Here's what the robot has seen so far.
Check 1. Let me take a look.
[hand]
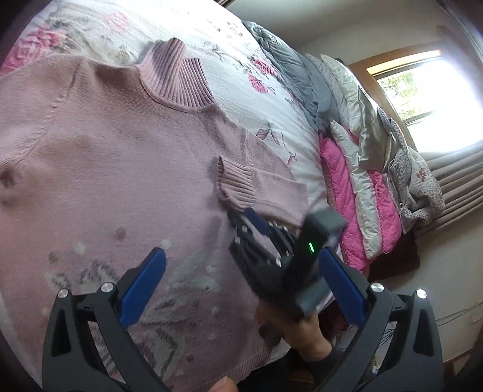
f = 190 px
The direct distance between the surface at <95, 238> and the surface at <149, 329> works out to 11.6 centimeters.
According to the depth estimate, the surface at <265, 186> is 38.5 centimeters from the camera.
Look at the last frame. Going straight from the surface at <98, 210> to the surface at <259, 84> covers 53.3 centimeters.
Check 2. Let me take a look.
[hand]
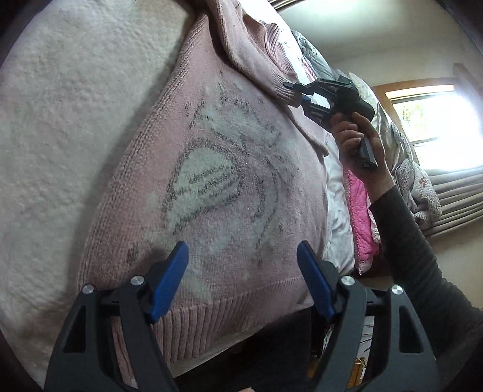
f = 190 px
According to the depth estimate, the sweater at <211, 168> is 15.0 centimeters from the camera.
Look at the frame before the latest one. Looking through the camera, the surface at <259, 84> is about 48.7 centimeters away.
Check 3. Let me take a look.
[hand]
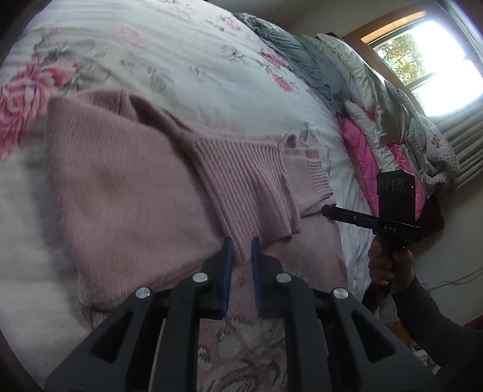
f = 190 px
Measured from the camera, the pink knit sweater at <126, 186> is 12.8 centimeters away.
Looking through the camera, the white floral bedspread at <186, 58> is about 24.2 centimeters away.
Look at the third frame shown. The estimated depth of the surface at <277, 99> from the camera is 39.0 centimeters.
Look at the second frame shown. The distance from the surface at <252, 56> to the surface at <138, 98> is 24.7 centimeters.
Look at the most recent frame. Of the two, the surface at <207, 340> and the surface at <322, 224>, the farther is the surface at <322, 224>.
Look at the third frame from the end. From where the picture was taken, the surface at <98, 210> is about 14.9 centimeters away.
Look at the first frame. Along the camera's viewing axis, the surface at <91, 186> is 14.7 centimeters out.
